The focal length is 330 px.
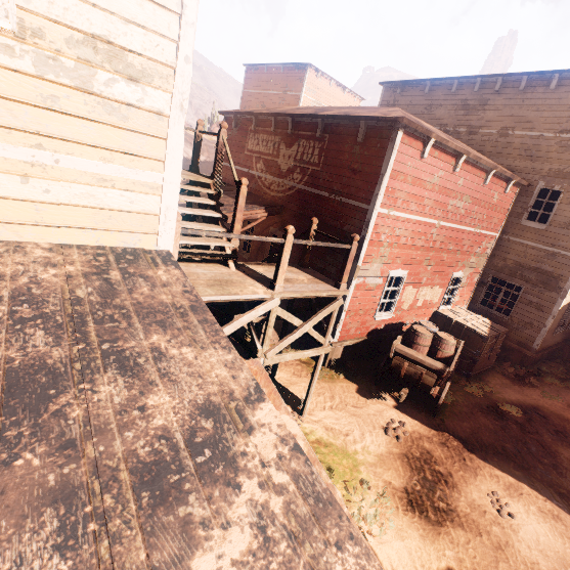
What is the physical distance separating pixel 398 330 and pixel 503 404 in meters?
4.06

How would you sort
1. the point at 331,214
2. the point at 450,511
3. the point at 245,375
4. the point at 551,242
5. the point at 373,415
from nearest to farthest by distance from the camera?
the point at 245,375 → the point at 450,511 → the point at 373,415 → the point at 331,214 → the point at 551,242

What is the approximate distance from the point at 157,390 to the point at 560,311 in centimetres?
1555

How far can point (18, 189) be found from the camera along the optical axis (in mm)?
2980

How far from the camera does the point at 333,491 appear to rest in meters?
1.91

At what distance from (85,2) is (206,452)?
3.52m

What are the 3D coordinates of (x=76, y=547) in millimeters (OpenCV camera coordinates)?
(-788, 997, 1261)

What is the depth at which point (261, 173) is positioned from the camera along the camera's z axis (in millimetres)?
12803

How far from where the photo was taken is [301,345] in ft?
36.3

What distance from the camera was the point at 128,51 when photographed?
9.91 feet

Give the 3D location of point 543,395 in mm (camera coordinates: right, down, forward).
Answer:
(9498, 4054, 11452)

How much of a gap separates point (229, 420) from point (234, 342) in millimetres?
8673

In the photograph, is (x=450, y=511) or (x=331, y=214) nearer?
(x=450, y=511)

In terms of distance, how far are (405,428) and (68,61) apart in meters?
9.23

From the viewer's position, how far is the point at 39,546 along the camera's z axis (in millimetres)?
1238

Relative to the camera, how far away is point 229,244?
653 centimetres

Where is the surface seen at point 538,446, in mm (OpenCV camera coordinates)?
(7104, 4524, 8715)

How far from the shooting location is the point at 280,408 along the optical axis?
7.47 ft

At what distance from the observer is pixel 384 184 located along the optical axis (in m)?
8.26

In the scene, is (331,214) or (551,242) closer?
(331,214)

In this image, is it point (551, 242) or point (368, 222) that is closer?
point (368, 222)

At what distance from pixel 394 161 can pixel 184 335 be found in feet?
24.6

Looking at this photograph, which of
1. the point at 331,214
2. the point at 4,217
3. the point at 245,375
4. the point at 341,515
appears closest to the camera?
the point at 341,515
